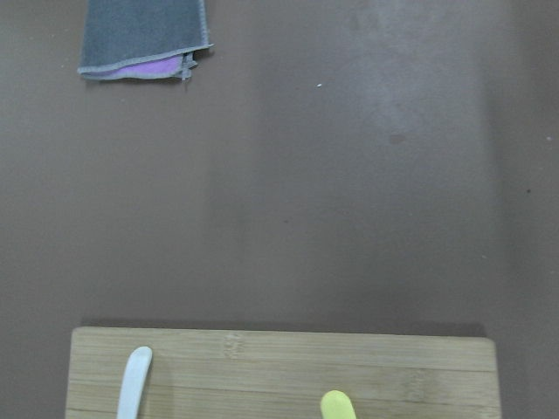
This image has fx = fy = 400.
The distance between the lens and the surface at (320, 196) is 33.3 cm.
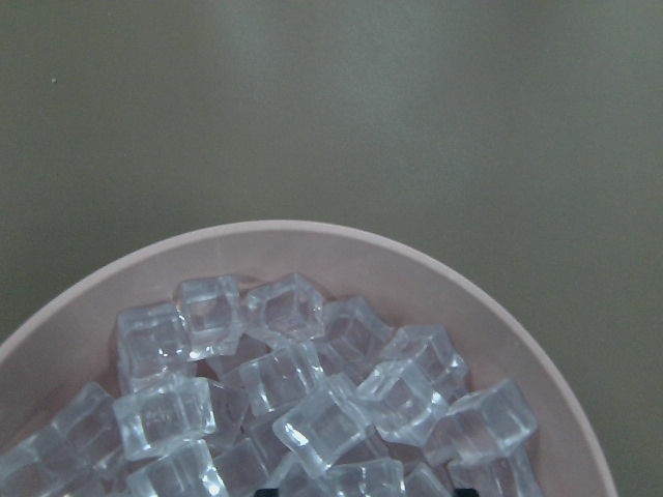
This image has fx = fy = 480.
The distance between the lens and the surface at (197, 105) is 27.5 cm.
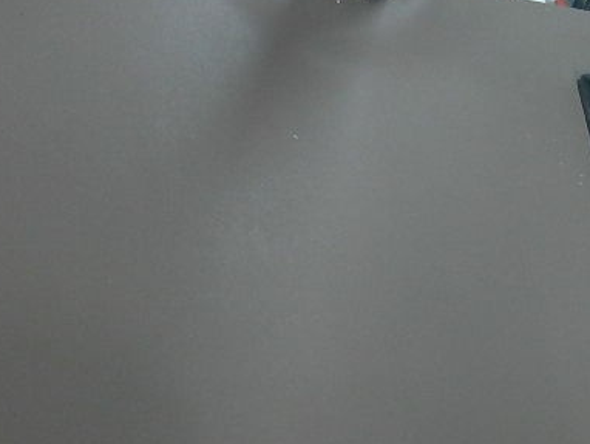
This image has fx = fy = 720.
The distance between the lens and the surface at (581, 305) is 54.2 cm.
